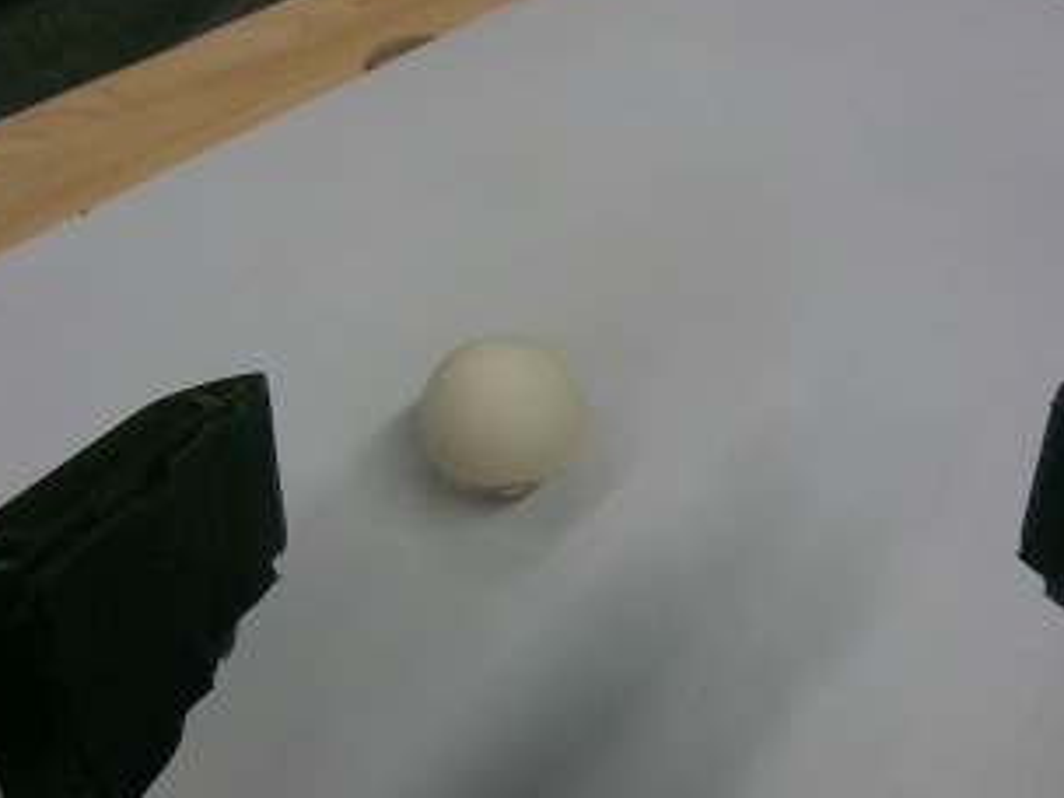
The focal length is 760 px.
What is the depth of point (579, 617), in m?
0.184
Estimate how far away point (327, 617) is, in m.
0.180
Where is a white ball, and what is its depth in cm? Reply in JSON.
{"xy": [502, 400], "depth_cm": 17.6}
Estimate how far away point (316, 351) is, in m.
0.224
